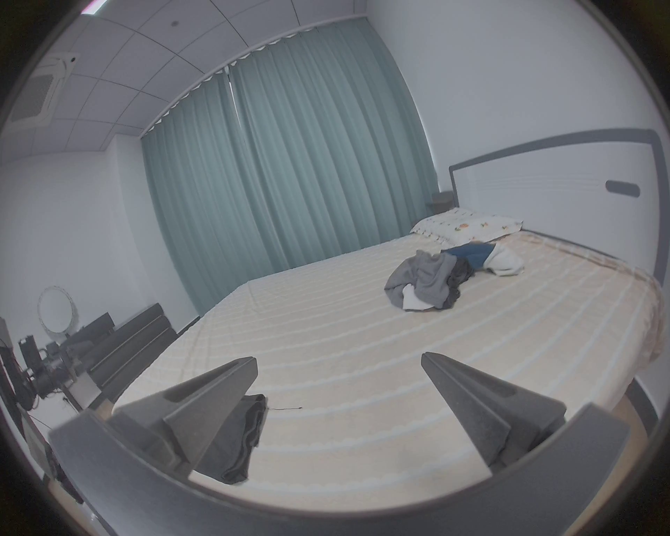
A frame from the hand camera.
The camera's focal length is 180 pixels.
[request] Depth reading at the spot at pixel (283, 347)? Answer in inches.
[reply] 21.3 in
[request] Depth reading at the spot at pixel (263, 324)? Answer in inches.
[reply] 28.7 in
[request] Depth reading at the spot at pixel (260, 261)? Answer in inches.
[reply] 73.4 in
